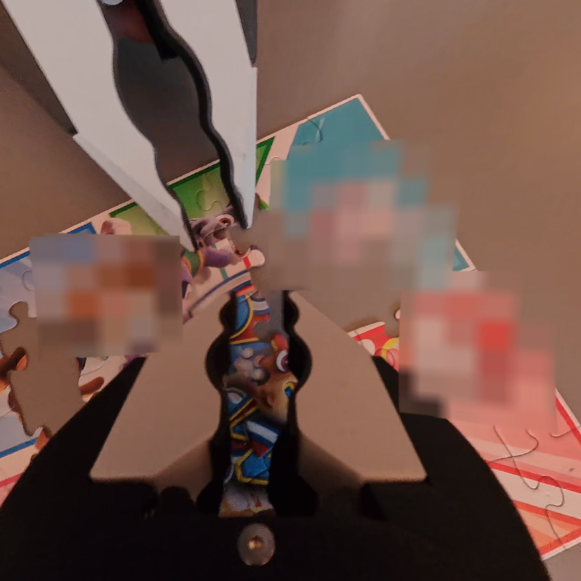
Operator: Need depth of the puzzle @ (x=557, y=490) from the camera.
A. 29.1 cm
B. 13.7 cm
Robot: B
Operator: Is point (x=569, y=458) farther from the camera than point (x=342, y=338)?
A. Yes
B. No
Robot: A
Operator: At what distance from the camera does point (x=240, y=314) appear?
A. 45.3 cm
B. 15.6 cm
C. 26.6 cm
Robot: B
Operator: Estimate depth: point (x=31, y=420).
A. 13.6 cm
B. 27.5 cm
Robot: A
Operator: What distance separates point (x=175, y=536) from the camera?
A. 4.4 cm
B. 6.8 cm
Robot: A
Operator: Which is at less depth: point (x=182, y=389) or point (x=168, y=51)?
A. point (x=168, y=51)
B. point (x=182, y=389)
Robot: B
